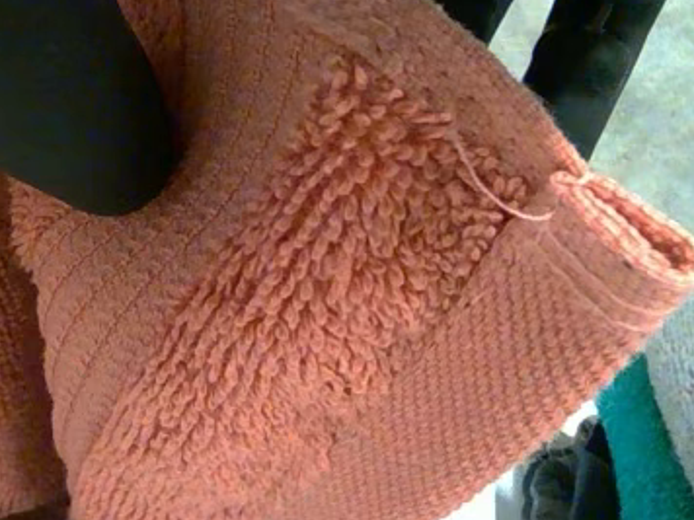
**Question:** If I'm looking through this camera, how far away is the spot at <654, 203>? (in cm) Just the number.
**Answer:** 56.8

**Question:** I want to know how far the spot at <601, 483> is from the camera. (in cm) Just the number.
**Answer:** 30.1

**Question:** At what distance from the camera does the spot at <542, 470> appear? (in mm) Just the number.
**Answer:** 331

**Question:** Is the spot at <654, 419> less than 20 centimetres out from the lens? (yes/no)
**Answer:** No

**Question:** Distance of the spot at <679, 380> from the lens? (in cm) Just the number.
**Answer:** 28.1

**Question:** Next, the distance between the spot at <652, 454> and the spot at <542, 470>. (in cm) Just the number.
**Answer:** 5.9

